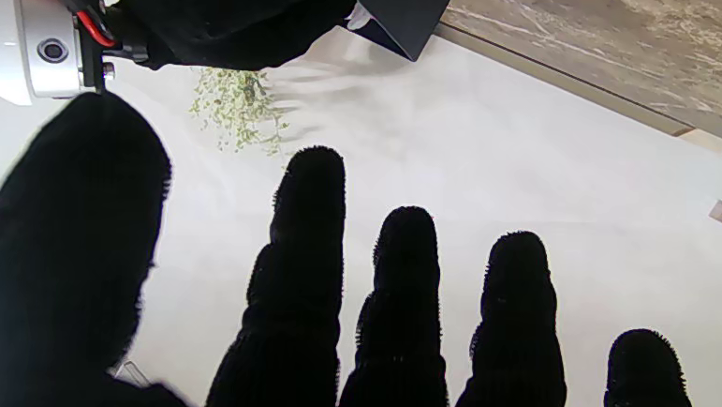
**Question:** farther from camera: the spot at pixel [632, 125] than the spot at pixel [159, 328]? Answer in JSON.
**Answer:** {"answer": false}

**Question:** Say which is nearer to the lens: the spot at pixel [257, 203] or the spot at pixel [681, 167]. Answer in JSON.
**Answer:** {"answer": "spot at pixel [681, 167]"}

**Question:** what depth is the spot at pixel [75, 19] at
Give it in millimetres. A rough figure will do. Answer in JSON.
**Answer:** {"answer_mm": 258}

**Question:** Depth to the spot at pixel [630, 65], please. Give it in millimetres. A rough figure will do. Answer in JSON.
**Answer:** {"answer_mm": 373}

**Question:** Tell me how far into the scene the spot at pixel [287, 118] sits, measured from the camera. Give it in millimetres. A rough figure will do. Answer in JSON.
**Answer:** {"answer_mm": 720}

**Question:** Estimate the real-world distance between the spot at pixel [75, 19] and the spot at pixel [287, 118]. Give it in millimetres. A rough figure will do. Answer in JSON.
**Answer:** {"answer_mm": 465}

